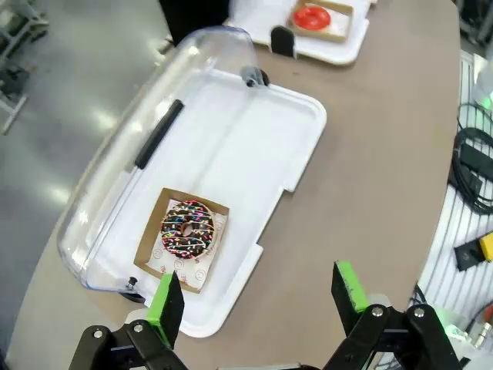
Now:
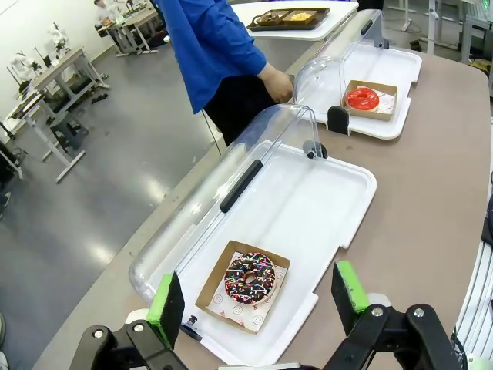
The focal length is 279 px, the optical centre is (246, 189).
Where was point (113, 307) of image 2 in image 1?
hidden
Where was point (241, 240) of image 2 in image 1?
[175, 185]
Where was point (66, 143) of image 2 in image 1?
[8, 90]
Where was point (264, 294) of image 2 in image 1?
[203, 248]
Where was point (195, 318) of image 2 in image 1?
[135, 280]
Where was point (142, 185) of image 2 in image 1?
[90, 119]
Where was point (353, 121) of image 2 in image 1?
[300, 43]
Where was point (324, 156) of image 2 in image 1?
[266, 84]
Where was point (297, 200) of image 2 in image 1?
[236, 136]
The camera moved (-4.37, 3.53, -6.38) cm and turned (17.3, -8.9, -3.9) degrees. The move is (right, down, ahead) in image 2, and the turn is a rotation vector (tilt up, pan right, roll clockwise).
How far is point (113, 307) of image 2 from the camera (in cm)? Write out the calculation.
Same point in image 1: hidden, so can't triangulate
Estimated depth ≈ 155.0 cm
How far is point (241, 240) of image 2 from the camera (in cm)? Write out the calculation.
Same point in image 1: (175, 185)
Lens distortion: small
Corrected for the turn = (175, 185) rotated by (-17.3, 8.9, 3.9) degrees = (216, 267)
Shift in y = 267 − 240 = 27 px
Pixels from centre = 267 − 189 = 78 px
Depth = (focal length × move down − pixels from centre × move ahead) ÷ shift = (279 × 3.53 − 78 × (-6.38)) ÷ 27 = (984.87 − (-497.64)) ÷ 27 = 1482.51 ÷ 27 = 54.9 cm
